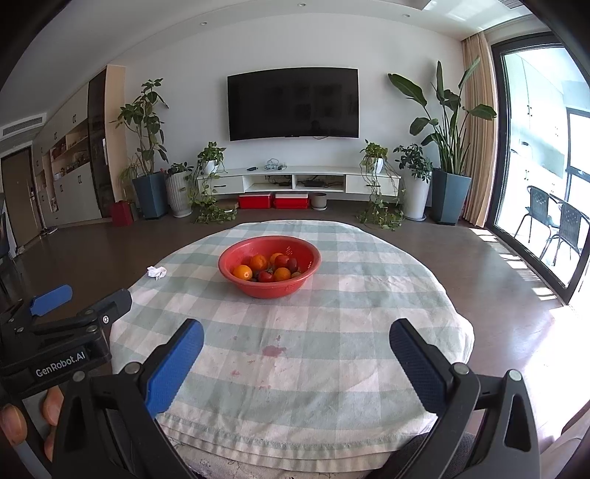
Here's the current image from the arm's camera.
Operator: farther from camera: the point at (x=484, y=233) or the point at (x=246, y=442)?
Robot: The point at (x=484, y=233)
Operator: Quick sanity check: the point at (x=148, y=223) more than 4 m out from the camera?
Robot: No
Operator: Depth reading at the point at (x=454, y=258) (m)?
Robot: About 1.44 m
